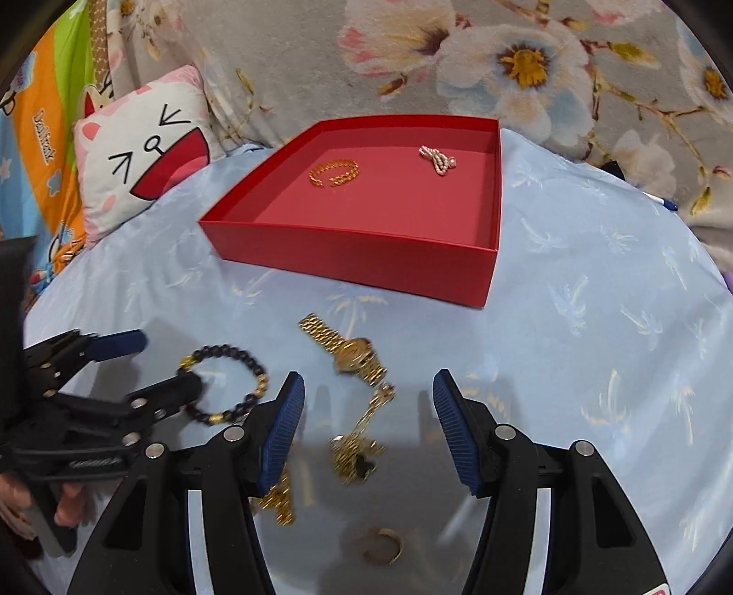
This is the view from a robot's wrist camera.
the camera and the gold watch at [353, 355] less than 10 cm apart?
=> No.
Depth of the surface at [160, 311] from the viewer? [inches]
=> About 8.3 in.
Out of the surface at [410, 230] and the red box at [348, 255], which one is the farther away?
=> The surface at [410, 230].
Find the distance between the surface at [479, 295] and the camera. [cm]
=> About 16.2 cm.
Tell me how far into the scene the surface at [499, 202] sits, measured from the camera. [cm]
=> About 16.3 cm.
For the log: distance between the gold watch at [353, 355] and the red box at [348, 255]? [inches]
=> About 2.5 in.
